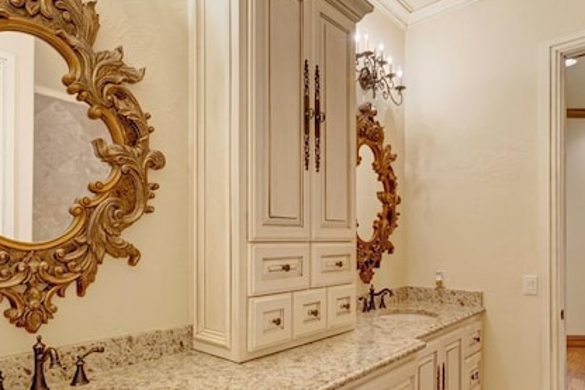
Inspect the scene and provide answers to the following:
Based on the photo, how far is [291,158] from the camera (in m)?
1.74

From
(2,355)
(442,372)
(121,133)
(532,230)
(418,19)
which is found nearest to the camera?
(2,355)

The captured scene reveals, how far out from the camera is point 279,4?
1.75 metres

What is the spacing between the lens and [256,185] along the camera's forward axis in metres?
1.58

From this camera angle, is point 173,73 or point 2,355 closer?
point 2,355

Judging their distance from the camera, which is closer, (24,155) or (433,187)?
(24,155)

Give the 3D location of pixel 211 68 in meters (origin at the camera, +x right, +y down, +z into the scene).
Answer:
(-0.31, -0.48, 1.71)

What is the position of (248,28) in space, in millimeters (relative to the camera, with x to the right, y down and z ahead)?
(-162, -597, 1629)

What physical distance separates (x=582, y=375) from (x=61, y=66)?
473 centimetres

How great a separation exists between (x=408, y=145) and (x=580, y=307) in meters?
3.50

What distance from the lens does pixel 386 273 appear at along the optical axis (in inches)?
110

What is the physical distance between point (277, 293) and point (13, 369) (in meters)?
0.88

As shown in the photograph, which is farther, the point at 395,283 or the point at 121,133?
the point at 395,283

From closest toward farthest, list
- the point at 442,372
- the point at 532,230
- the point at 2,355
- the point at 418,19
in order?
the point at 2,355 < the point at 442,372 < the point at 532,230 < the point at 418,19

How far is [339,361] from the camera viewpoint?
1517mm

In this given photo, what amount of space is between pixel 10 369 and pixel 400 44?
294cm

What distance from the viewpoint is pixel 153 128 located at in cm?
163

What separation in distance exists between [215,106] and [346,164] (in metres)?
0.68

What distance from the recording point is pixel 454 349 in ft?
7.46

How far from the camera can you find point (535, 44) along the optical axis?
263 centimetres

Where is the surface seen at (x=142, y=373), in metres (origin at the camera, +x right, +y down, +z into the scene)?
(-0.50, 0.60, 1.38)

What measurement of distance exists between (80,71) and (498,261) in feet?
7.99

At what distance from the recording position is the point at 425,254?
294cm
